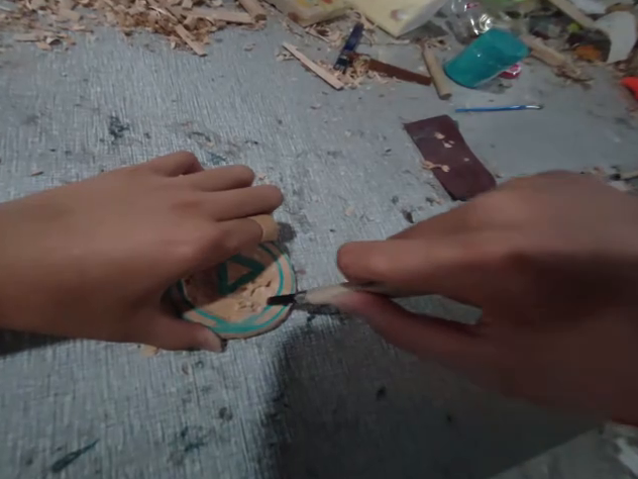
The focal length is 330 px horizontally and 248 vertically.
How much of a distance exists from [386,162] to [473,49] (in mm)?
250

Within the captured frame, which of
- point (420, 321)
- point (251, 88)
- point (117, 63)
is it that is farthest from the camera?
point (251, 88)

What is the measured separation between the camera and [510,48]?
15.14 inches

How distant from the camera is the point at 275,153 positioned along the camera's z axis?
25.3 centimetres

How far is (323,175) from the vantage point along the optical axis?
268mm

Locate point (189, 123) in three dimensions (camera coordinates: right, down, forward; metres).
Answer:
(-0.098, -0.119, 0.224)

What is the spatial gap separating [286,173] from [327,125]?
3.42 inches

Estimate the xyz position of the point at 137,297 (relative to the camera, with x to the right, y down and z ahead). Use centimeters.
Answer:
(-6.9, 3.0, 11.9)

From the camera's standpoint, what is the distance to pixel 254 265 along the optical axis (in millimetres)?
197

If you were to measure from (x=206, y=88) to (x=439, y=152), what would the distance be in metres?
0.235

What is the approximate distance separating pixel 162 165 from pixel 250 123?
5.20 inches

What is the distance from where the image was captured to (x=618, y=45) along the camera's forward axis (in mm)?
633

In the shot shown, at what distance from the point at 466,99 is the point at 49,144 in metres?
0.449

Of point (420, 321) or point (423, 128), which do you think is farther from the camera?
point (423, 128)

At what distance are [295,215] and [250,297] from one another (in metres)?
0.088

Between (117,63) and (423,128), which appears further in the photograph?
(423,128)

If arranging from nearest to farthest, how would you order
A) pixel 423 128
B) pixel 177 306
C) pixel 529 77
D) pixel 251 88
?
pixel 177 306
pixel 251 88
pixel 423 128
pixel 529 77

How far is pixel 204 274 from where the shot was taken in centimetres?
18.3

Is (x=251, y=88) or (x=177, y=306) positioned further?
(x=251, y=88)

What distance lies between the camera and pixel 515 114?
45.2 cm

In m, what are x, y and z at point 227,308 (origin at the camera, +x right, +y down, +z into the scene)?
(-0.051, 0.051, 0.184)

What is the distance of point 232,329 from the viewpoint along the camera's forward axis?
18.1 cm

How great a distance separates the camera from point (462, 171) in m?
0.339
